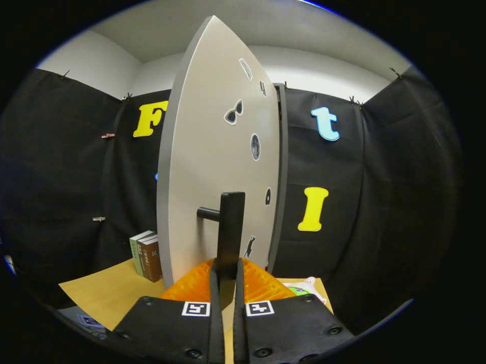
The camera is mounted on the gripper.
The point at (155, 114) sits 87.8 cm from the camera.
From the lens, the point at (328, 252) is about 84.7 cm away.
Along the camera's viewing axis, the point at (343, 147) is 84.2 cm out.
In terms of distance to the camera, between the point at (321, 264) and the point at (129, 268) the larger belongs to the point at (321, 264).
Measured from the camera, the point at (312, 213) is 85.7 cm away.
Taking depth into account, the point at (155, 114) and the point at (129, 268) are 105.6 cm apart.
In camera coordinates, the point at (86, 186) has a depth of 67.0 cm.
